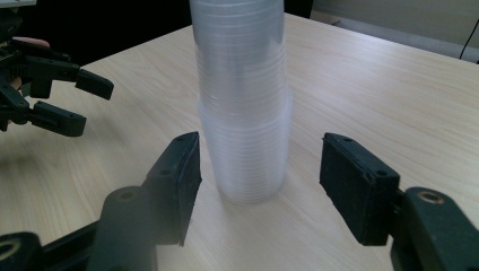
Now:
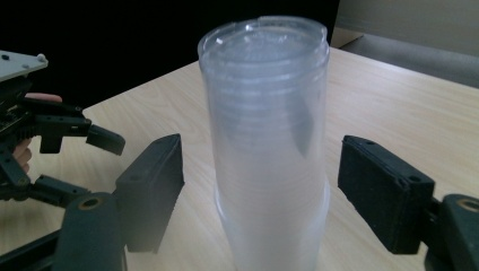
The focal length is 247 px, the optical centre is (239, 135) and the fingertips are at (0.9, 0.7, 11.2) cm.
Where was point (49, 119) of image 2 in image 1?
[39, 60]
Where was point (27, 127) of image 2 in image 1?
[19, 64]
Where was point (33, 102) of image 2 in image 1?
[21, 44]
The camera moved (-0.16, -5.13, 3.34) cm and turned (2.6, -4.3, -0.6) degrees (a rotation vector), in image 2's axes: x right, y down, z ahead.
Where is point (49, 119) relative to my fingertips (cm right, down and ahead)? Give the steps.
In image 1: (39, 60)
Lens distortion: small
Corrected for the turn = (39, 60) rotated by (-2.6, 4.3, 0.6) degrees = (71, 74)
Disparity in y = 74 − 119 = -45 px
Pixels from centre = 74 − 135 = -61 px
Depth = (focal length × move down − pixels from centre × move ahead) ÷ disparity = (247 × (-5.13) − (-61) × 3.34) ÷ (-45) = (-1267.11 − (-203.74)) ÷ (-45) = -1063.37 ÷ (-45) = 23.6 cm
Right of the camera ≈ -18.4 cm
Down from the camera ≈ -1.6 cm
Offset = (right, down, depth) − fingertips = (-18.4, -1.6, 23.6) − (0.9, 0.7, 11.2) = (-19.3, -2.3, 12.4) cm
Is that point where the fingertips would close? no
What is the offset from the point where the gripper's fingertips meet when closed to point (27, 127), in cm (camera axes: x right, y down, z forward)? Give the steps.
In image 1: (19, 64)
Lens distortion: small
Corrected for the turn = (19, 64) rotated by (-2.6, 4.3, 0.6) degrees = (53, 78)
Disparity in y = 78 − 127 = -49 px
Pixels from centre = 78 − 135 = -57 px
Depth = (focal length × move down − pixels from centre × move ahead) ÷ disparity = (247 × (-5.13) − (-57) × 3.34) ÷ (-49) = (-1267.11 − (-190.38)) ÷ (-49) = -1076.73 ÷ (-49) = 22.0 cm
Right of the camera ≈ -19.1 cm
Down from the camera ≈ -0.7 cm
Offset = (right, down, depth) − fingertips = (-19.1, -0.7, 22.0) − (0.9, 0.7, 11.2) = (-20.0, -1.4, 10.8) cm
Is that point where the fingertips would close? no
